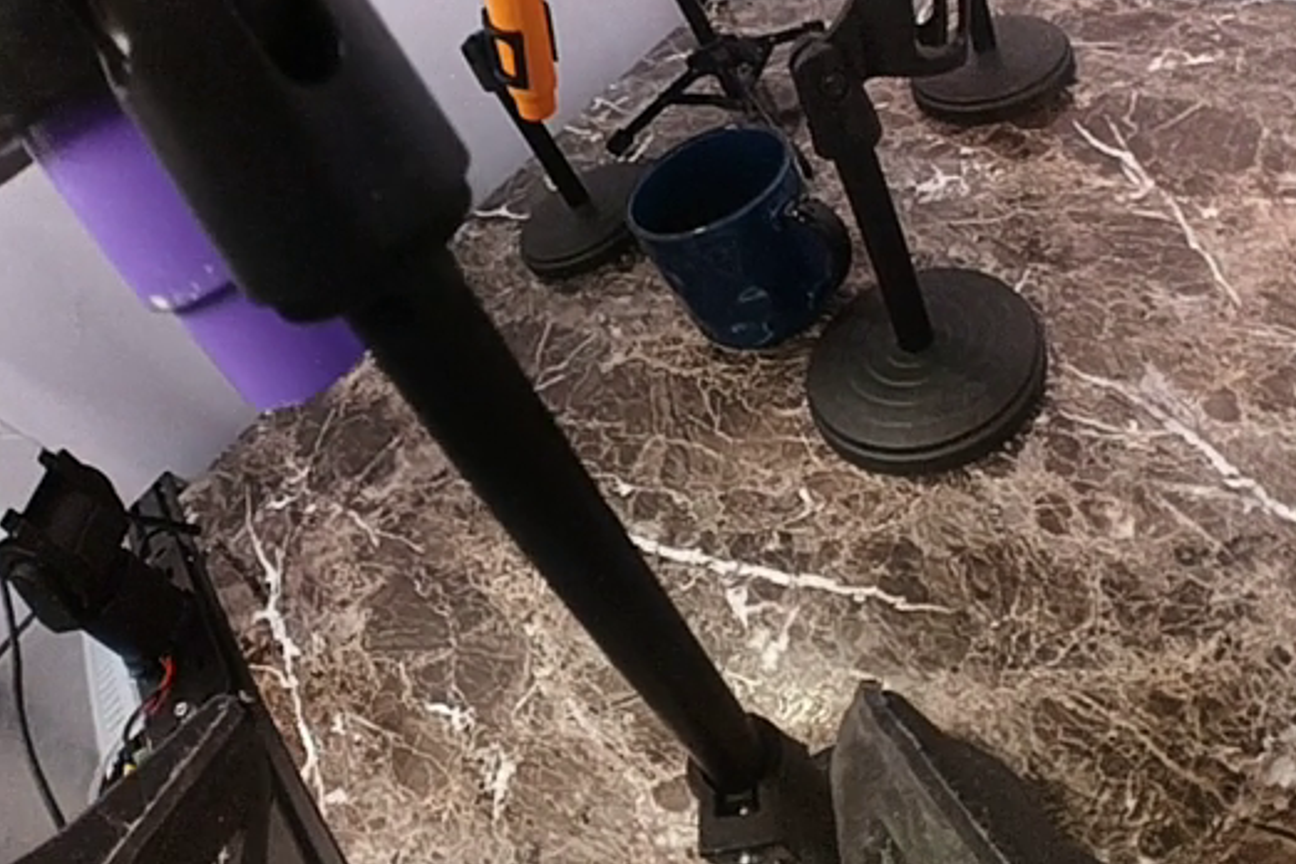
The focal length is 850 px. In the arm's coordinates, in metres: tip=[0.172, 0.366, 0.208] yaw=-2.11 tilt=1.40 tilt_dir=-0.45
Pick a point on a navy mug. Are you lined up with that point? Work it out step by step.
Navy mug: at (753, 252)
Spot straight below the gripper: (708, 851)
Error right in the image ≈ 0.029 m
Error up in the image ≈ 0.281 m
Image right, in the arm's axes = (cos(yaw), sin(yaw)) = (cos(-2.11), sin(-2.11)) = (-0.513, -0.858)
Image up, in the arm's axes = (-sin(yaw), cos(yaw)) = (0.858, -0.513)
Move = error right * image right + error up * image up = 0.029 * (-0.513, -0.858) + 0.281 * (0.858, -0.513) = (0.226, -0.169) m
New position = tip + move = (0.172, 0.366) + (0.226, -0.169) = (0.398, 0.197) m
Length of the move = sqrt(0.226^2 + (-0.169)^2) = 0.282 m
Lined up (within 0.02 m)? 0.282 >= 0.02, so no
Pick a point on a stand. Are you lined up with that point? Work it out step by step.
Stand: at (929, 373)
Spot straight below the gripper: (708, 851)
Error right in the image ≈ 0.081 m
Error up in the image ≈ 0.206 m
Image right, in the arm's axes = (cos(yaw), sin(yaw)) = (cos(-2.11), sin(-2.11)) = (-0.513, -0.858)
Image up, in the arm's axes = (-sin(yaw), cos(yaw)) = (0.858, -0.513)
Move = error right * image right + error up * image up = 0.081 * (-0.513, -0.858) + 0.206 * (0.858, -0.513) = (0.135, -0.175) m
New position = tip + move = (0.172, 0.366) + (0.135, -0.175) = (0.307, 0.191) m
Length of the move = sqrt(0.135^2 + (-0.175)^2) = 0.221 m
Lined up (within 0.02 m)? 0.221 >= 0.02, so no
